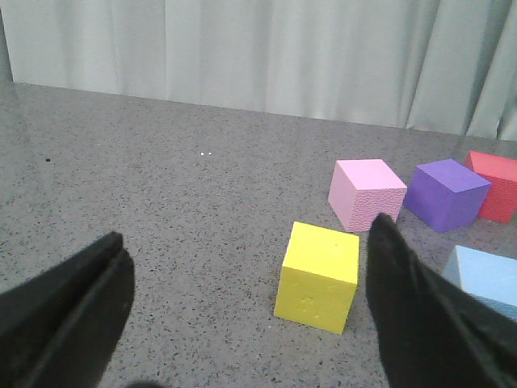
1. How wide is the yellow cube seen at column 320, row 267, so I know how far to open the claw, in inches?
Close to 2.3in.
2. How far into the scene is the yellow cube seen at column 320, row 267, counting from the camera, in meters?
I'd say 0.318m.
